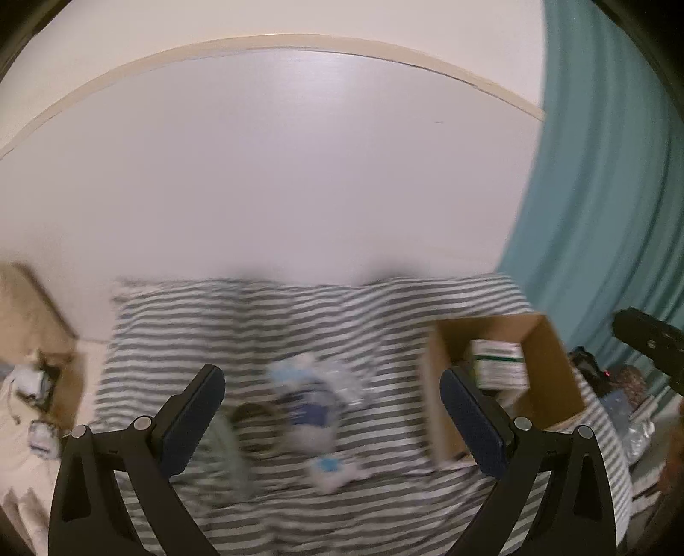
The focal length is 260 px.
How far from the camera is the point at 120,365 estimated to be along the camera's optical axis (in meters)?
0.31

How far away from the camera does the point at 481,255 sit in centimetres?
53.2

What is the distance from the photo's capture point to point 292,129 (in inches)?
12.92

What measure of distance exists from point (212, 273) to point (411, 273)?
398 mm

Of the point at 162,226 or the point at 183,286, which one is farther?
the point at 183,286

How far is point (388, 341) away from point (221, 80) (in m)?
0.48

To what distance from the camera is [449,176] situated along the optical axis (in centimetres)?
40.5

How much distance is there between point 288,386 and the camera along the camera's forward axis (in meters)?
0.35

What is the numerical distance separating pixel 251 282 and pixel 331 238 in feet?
0.55

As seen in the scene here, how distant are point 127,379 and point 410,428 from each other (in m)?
0.43

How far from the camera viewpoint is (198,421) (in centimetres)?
7.6

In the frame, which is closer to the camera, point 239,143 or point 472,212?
point 239,143

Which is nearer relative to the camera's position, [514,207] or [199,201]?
[199,201]

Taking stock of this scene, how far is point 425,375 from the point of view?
0.33 meters

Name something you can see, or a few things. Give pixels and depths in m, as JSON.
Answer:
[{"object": "grey-and-white striped bedsheet", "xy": [273, 312], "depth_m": 0.426}, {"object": "open cardboard box", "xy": [551, 363], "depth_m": 0.289}]

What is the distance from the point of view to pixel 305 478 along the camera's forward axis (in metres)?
0.26

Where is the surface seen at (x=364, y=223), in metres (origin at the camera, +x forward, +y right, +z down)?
(0.447, 0.054, -0.119)

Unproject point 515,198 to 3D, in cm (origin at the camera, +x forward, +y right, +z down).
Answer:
(44.5, 39.6, -20.2)
